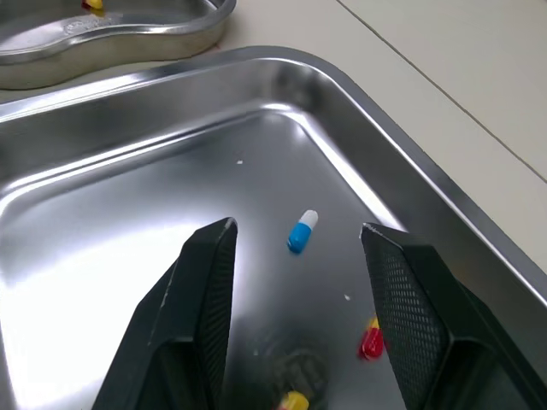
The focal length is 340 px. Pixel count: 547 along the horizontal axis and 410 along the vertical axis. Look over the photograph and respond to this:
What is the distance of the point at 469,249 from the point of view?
13.5 centimetres

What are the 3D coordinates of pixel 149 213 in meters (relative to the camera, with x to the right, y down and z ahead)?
(-0.056, 0.002, 0.150)

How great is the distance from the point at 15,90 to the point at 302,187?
0.16 meters

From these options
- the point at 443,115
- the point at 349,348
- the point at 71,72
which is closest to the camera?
the point at 349,348

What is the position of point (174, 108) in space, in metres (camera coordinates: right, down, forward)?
(-0.049, -0.051, 0.168)

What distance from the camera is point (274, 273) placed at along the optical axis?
5.62 inches

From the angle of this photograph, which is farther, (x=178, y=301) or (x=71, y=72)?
(x=71, y=72)

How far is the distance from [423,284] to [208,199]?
0.11 m

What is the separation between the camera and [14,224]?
5.47 inches

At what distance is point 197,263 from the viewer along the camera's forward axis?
0.233ft

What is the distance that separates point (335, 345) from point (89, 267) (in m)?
0.10

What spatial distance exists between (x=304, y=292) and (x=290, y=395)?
0.04 meters

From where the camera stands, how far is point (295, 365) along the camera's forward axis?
12.5 cm

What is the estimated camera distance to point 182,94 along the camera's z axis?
16.7 centimetres

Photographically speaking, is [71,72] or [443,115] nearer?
[71,72]

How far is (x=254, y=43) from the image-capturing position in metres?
0.22

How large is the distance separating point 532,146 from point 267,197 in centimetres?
18.0

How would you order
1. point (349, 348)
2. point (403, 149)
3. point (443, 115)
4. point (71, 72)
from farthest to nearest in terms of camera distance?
1. point (443, 115)
2. point (71, 72)
3. point (403, 149)
4. point (349, 348)

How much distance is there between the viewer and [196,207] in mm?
155

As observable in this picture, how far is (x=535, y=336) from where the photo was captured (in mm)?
121

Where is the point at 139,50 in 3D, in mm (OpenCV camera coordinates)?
(-74, -88, 184)

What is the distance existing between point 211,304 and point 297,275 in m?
0.08

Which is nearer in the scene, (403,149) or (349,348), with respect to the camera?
(349,348)
